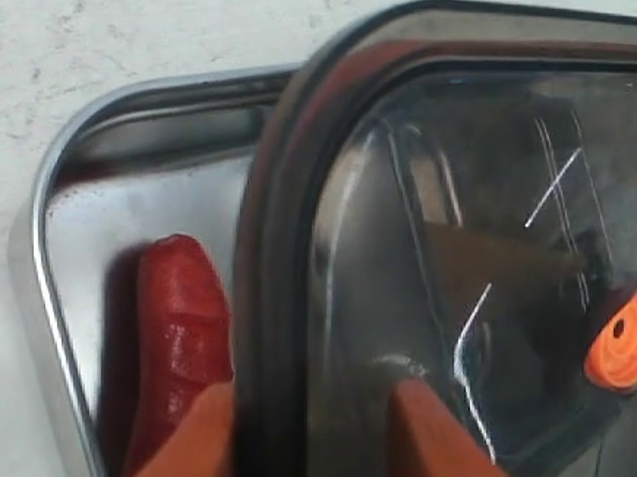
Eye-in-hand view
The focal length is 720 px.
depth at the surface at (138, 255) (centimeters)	22.8
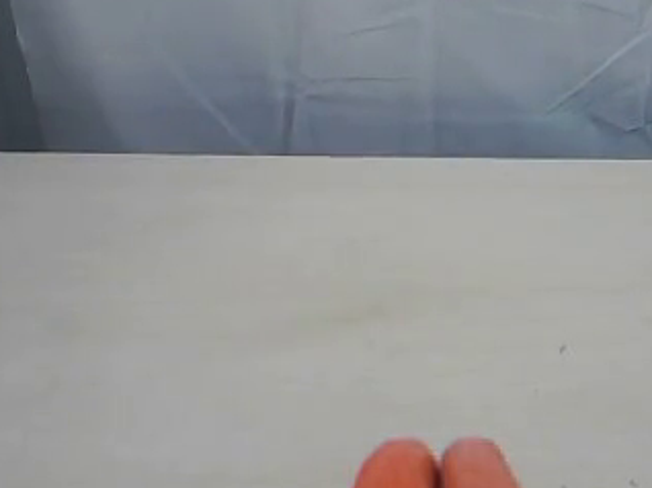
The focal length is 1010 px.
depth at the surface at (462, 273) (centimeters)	55.3
